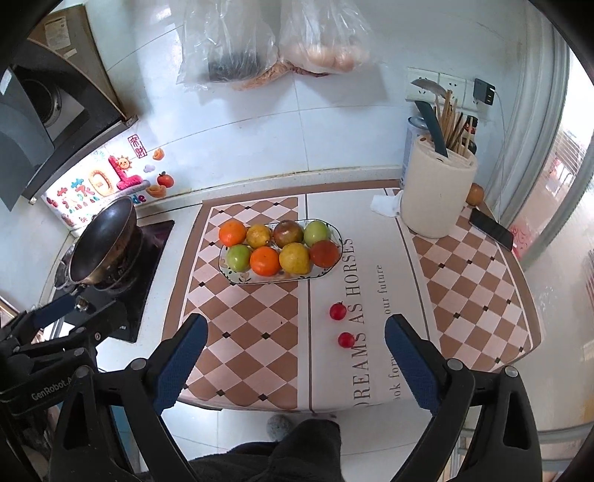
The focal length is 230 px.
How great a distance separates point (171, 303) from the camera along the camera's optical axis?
0.489 m

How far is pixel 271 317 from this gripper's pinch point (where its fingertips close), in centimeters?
32.7

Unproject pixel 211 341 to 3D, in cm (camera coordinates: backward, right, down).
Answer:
(-42.4, -17.2, 18.4)

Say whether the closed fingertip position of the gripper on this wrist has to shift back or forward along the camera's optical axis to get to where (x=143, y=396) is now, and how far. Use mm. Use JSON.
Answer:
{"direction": "back", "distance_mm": 79}

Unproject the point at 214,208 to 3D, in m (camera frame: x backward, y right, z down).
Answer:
(-0.664, -0.247, -0.132)

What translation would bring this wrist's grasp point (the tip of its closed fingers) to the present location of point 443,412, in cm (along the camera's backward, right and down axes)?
(8.4, 4.3, 1.2)

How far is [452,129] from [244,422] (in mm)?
1398

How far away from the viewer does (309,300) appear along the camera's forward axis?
44.9cm

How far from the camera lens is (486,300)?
0.367 meters

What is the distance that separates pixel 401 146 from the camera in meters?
0.540

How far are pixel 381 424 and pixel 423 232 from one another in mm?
954

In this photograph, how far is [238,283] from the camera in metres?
0.462

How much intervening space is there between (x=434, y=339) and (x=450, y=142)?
0.394 meters

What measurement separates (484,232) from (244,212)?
0.676 metres

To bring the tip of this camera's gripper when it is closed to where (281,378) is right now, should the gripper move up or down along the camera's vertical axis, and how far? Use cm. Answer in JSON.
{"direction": "down", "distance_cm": 19.0}

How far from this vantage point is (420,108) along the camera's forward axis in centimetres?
32.3

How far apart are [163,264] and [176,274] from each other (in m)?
0.068

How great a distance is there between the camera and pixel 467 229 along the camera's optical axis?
1.575ft

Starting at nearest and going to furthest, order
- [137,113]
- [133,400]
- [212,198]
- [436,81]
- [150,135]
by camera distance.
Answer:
[133,400] → [436,81] → [137,113] → [150,135] → [212,198]

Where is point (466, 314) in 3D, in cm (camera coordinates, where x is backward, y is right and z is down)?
(-36.4, 35.3, 12.9)

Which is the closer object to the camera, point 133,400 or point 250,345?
point 133,400

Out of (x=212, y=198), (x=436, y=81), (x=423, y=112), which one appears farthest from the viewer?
(x=212, y=198)

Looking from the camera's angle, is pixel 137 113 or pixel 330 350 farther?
pixel 137 113

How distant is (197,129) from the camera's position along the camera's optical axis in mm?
498

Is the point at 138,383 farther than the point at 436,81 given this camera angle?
No

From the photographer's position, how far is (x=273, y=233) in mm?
498

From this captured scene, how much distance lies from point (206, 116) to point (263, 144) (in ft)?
0.558
